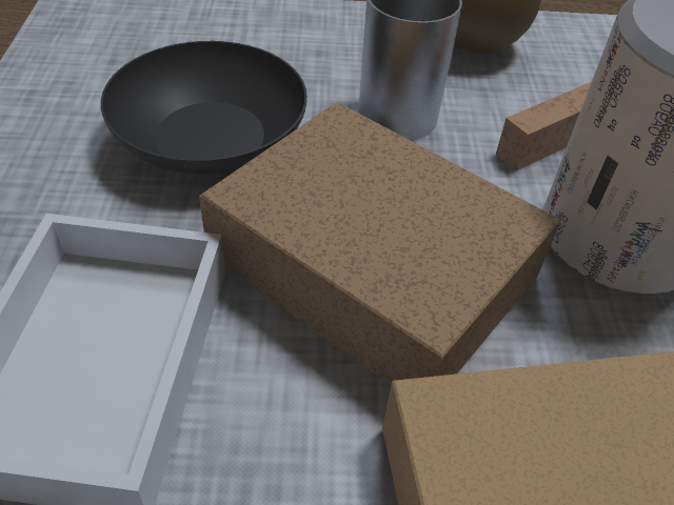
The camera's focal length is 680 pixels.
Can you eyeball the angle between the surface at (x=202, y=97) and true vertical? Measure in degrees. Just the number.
59
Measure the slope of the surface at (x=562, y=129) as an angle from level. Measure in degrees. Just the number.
90
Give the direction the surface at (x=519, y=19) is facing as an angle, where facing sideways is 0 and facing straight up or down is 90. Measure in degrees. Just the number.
1
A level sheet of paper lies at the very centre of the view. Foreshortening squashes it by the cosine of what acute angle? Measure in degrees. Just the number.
42
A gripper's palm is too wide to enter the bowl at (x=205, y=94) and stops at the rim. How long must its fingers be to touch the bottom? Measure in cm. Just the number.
2.5
